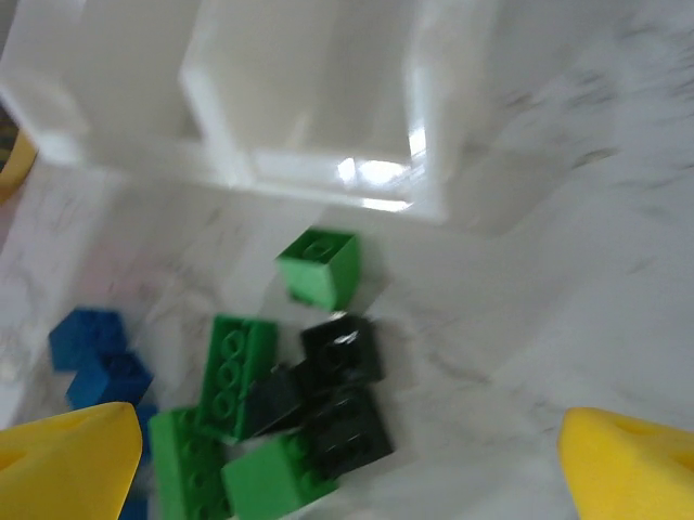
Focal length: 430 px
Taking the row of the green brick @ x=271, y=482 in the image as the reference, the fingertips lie above it.
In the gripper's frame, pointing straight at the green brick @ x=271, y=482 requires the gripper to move down.
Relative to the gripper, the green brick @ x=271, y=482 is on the left.
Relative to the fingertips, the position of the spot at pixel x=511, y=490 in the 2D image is lower.
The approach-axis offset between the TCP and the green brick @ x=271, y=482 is 2.5 in.
